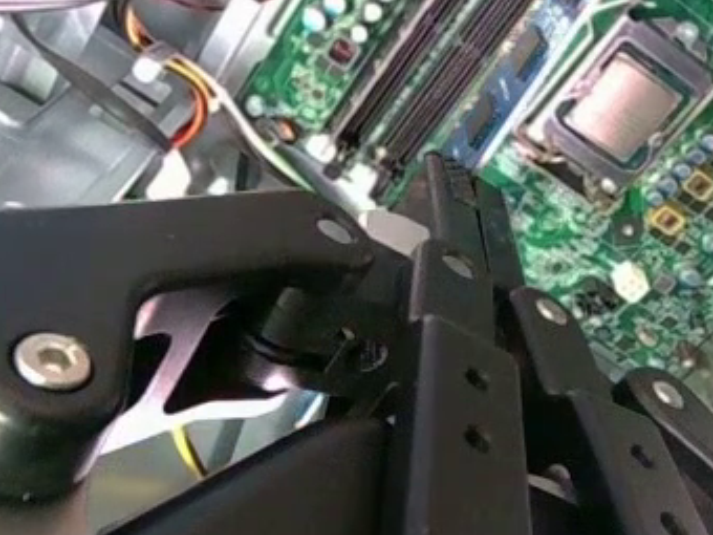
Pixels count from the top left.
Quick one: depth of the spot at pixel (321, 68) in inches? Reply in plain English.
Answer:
The scene depth at the spot at pixel (321, 68) is 12.2 inches.
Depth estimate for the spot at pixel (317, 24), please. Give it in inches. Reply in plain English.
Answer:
Relative to the camera, the spot at pixel (317, 24) sits at a depth of 11.7 inches.
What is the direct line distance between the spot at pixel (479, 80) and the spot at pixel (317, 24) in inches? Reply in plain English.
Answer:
A straight line from the spot at pixel (479, 80) to the spot at pixel (317, 24) would be 2.5 inches long.
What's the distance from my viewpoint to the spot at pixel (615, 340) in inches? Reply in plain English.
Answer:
Looking through the camera, the spot at pixel (615, 340) is about 14.1 inches away.
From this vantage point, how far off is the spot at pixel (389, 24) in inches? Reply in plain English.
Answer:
In camera coordinates, the spot at pixel (389, 24) has a depth of 11.7 inches.
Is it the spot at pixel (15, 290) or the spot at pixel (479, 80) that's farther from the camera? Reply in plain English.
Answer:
Looking at the spot at pixel (15, 290) and the spot at pixel (479, 80), the one further back is the spot at pixel (479, 80).
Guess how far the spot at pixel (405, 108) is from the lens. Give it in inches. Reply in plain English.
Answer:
The distance between the lens and the spot at pixel (405, 108) is 12.3 inches.
